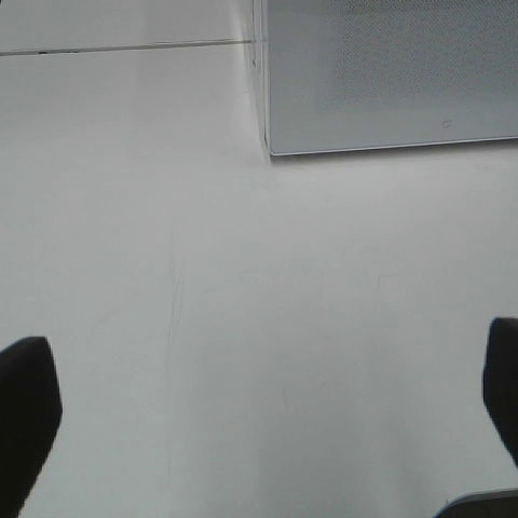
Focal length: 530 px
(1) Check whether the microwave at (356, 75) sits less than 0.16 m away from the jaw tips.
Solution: No.
